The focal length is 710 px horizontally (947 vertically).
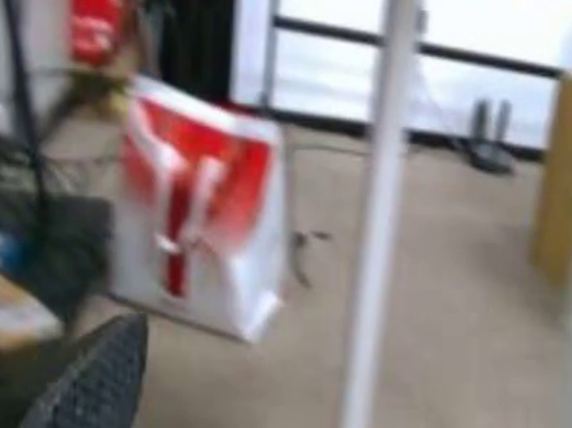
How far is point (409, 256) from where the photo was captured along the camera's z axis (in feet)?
6.085

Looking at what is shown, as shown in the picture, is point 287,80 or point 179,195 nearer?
point 179,195

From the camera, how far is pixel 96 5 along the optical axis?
2.519 meters

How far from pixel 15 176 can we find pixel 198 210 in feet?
2.204

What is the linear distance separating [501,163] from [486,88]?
0.292 meters

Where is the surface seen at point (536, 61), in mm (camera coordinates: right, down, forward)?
(1114, -505, 3076)

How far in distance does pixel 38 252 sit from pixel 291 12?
5.993ft

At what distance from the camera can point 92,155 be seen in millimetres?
2192

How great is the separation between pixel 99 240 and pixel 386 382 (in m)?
0.593

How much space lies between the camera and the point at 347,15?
297.2cm

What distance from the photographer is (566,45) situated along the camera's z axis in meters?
3.077

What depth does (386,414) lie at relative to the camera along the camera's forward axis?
115.9 cm

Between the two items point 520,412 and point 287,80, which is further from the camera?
point 287,80

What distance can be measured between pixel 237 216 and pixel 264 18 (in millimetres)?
1752

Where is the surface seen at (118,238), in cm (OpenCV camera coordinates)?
(-30.6, 3.8, 137.5)

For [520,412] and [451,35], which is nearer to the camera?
[520,412]

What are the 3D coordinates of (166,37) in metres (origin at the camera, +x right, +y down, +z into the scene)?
(-0.428, -0.484, 2.764)

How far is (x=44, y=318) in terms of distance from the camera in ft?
3.574

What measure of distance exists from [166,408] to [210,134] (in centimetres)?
38.5

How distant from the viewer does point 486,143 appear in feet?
10.053

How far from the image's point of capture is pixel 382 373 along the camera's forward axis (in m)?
1.278
